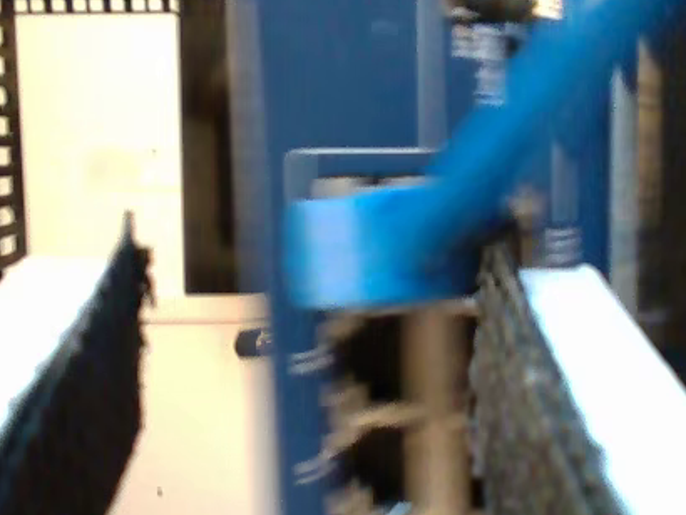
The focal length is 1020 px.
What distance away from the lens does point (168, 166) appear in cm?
213.8

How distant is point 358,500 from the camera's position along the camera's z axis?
129mm

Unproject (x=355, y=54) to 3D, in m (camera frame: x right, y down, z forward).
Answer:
(0.001, -0.024, 0.120)

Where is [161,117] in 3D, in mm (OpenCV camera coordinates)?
(-377, -290, 2126)

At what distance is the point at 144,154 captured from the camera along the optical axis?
7.003 ft

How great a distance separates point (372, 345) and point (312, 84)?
0.032 m

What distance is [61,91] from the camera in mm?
2114

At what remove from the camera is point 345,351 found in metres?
0.125

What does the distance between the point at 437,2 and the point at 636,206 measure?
0.033 meters

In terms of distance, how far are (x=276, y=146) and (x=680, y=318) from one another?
5.0cm

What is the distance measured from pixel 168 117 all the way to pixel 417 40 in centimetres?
205.7

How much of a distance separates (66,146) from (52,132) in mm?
38

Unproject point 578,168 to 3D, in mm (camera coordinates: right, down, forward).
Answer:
(28, -11, 123)

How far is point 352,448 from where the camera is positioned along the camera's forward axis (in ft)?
0.417

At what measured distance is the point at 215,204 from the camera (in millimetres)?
2151

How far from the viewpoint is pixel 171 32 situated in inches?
82.89

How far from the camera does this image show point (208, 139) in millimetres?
2135

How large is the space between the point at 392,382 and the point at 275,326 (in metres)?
0.016
